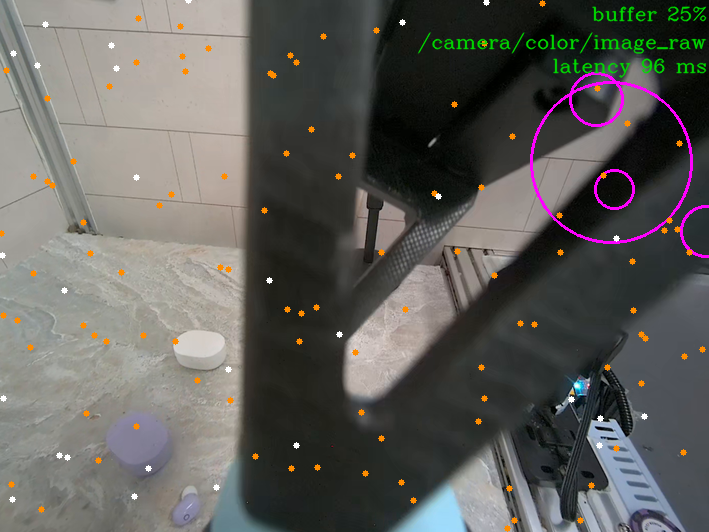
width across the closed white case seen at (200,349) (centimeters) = 6.0
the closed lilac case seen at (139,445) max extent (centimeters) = 6.1
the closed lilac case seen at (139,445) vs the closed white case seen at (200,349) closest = closed lilac case
